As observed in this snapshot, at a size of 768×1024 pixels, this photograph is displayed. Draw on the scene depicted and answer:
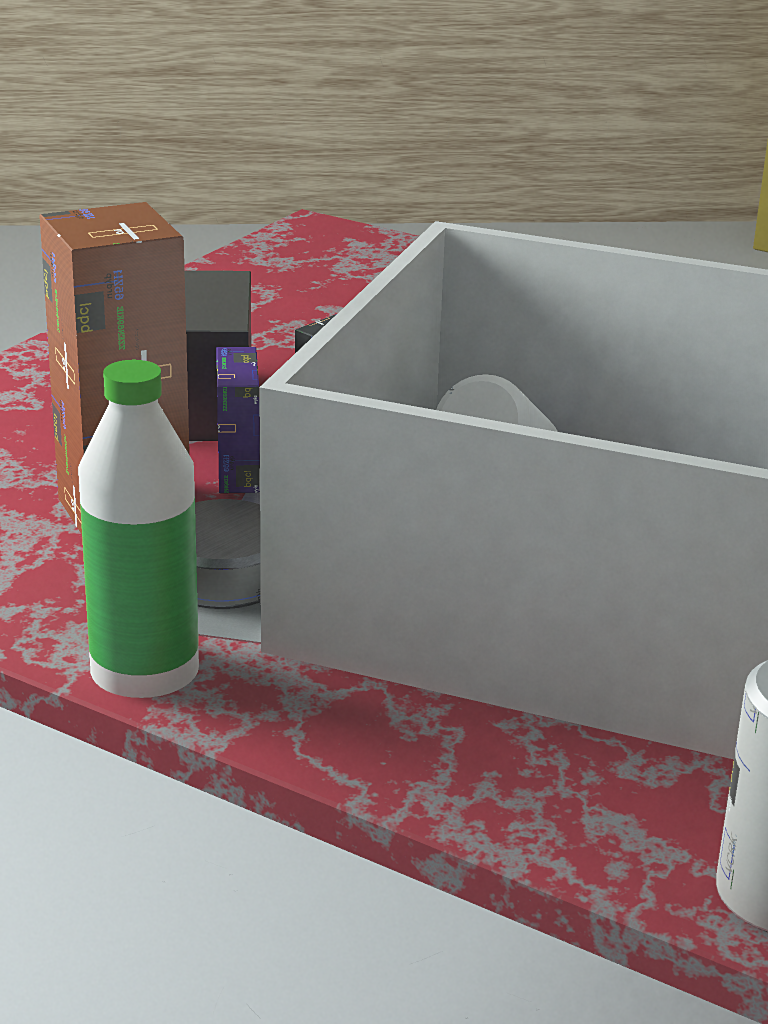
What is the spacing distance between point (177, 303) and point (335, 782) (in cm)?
33.1

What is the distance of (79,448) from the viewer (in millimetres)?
1108

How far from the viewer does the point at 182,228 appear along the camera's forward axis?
12.344ft

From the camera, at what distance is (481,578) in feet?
3.128

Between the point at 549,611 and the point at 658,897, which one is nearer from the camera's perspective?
the point at 658,897

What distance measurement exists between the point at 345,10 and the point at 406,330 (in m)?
2.622

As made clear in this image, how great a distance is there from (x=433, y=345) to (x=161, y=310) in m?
0.217

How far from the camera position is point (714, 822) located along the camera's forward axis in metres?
0.900

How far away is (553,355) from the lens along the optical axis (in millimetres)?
1200

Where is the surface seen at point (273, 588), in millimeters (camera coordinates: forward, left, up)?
(1005, 63, -44)

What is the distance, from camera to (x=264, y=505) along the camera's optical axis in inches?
38.65

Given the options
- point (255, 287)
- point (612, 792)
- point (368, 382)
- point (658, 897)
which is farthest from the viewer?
point (255, 287)

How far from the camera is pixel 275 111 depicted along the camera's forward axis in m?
3.688

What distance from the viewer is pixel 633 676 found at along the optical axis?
948 millimetres

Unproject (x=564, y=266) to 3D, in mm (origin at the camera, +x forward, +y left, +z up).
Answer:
(1169, -120, 164)

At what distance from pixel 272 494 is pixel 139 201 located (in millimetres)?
2888

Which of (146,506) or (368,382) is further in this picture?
(368,382)
